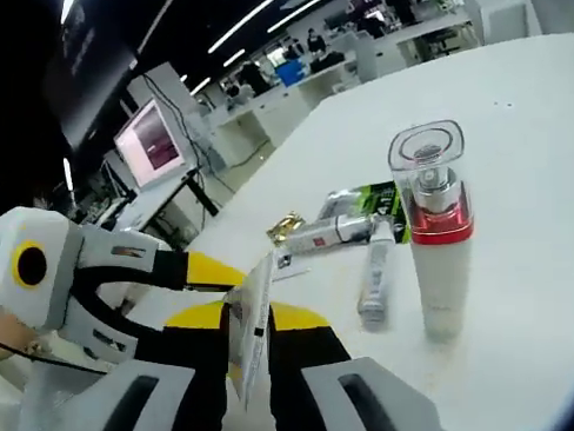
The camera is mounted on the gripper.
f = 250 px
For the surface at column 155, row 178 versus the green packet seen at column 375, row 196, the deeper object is the surface at column 155, row 178.
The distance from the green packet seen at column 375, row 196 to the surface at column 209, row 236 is 390 millimeters.
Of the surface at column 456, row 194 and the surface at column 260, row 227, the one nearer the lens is the surface at column 456, row 194.
